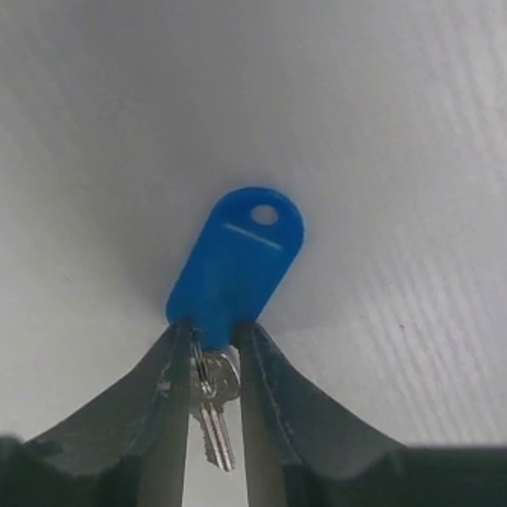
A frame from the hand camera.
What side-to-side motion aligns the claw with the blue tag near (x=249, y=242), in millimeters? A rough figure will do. Right by 8 mm.
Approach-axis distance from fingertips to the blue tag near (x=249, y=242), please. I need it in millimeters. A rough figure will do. 8 mm.
